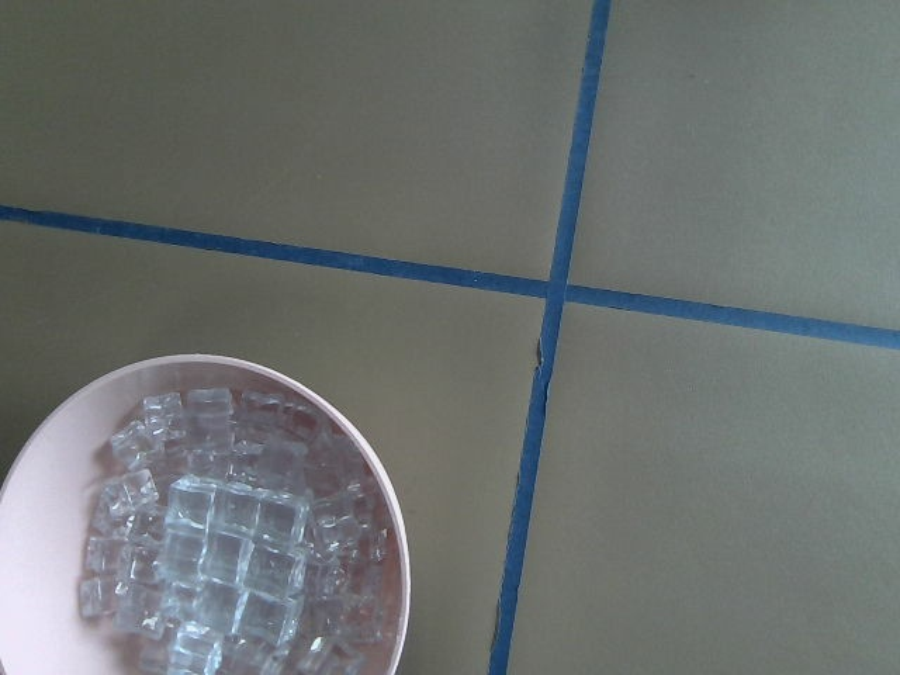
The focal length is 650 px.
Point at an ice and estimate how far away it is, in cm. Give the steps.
Location: (94, 591)
Endpoints: (97, 577), (97, 615)
Size in the image = 615 - 577 = 38 px
Physical size ≈ 2.0 cm
Depth = focal length · physical size / size in the image = 650 · 2.0 / 38 = 34.2 cm
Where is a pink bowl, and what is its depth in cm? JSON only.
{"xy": [48, 492], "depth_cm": 32.6}
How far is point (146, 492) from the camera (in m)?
0.346
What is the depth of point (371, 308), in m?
0.390
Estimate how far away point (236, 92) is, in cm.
40.8
